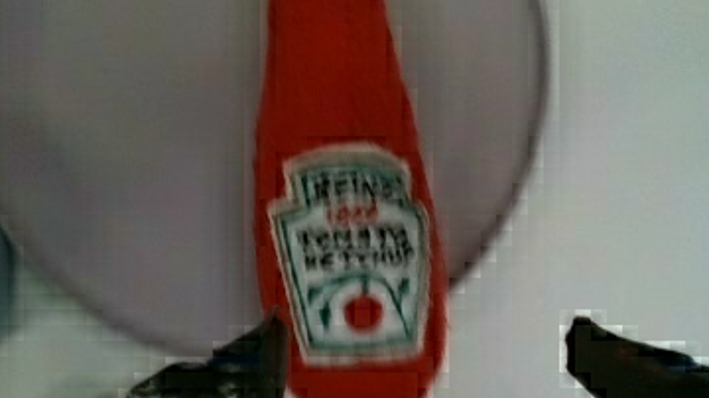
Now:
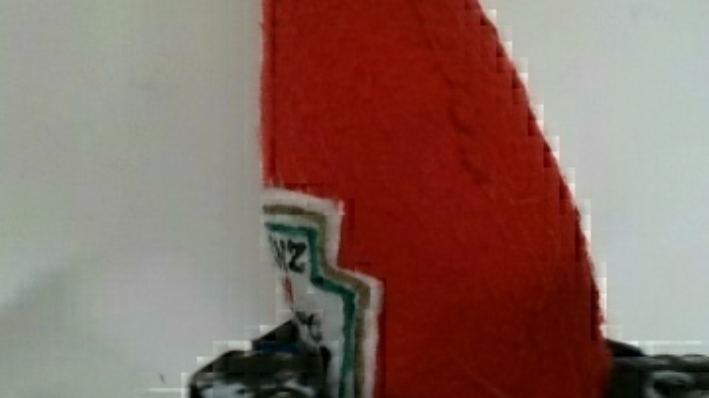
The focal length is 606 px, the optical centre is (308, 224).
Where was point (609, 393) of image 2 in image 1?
on the gripper
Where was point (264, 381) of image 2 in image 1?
on the gripper
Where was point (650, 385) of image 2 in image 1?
on the gripper
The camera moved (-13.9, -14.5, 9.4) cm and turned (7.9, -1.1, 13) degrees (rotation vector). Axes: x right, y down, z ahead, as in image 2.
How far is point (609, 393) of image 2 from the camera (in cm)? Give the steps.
Match in image 1: it moves with the camera, so can't triangulate
Estimated depth ≈ 13.0 cm
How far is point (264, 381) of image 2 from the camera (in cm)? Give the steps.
Match in image 1: it moves with the camera, so can't triangulate
Estimated depth ≈ 11.8 cm
